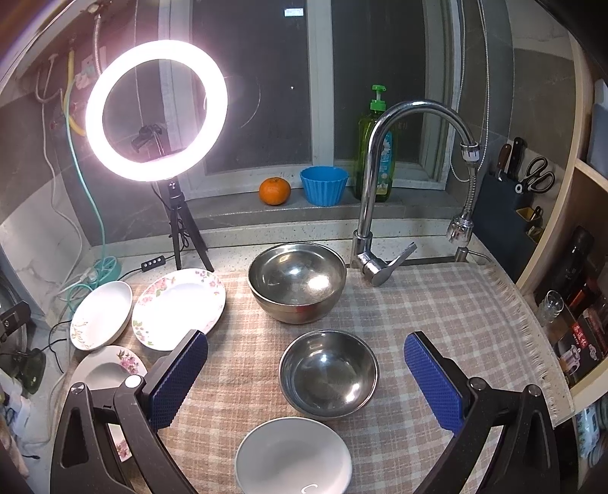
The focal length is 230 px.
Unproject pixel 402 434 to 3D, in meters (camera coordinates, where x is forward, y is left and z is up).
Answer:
(0.216, -0.120, -0.212)

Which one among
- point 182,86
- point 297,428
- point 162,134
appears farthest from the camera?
point 182,86

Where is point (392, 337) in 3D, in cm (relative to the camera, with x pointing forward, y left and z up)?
(32.7, -13.2, -11.2)

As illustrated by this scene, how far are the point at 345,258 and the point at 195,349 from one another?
454 millimetres

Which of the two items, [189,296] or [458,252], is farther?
[458,252]

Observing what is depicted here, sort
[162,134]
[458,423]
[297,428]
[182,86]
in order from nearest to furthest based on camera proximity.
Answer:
1. [458,423]
2. [297,428]
3. [162,134]
4. [182,86]

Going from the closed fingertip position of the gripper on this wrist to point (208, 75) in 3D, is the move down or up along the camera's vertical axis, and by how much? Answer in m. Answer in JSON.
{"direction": "up", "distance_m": 0.319}

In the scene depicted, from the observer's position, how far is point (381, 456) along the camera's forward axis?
0.198 meters

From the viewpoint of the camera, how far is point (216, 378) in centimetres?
28.1

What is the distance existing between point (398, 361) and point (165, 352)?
0.352m

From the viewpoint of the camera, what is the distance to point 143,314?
331mm

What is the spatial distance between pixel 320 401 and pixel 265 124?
591 mm

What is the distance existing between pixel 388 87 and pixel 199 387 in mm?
755

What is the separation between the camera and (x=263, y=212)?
52.8cm

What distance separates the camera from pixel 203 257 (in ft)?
1.554

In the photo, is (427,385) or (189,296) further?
(189,296)

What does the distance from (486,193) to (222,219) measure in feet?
2.292

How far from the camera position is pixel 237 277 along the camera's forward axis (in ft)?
1.426

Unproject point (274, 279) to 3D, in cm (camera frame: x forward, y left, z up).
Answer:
(37.1, 5.0, -2.5)

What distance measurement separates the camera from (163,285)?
1.260ft

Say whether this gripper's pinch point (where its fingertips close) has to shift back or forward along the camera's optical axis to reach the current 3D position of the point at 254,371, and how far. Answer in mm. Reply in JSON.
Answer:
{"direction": "forward", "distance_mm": 161}

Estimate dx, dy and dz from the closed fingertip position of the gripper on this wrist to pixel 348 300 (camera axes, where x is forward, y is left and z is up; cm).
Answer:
(25.5, -7.0, -2.4)

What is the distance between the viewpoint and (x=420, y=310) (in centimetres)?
36.2

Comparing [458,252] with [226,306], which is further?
[458,252]

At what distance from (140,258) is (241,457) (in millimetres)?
590

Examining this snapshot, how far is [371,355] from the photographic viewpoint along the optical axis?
24.9 centimetres

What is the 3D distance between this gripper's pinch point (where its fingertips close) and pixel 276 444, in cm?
16.8
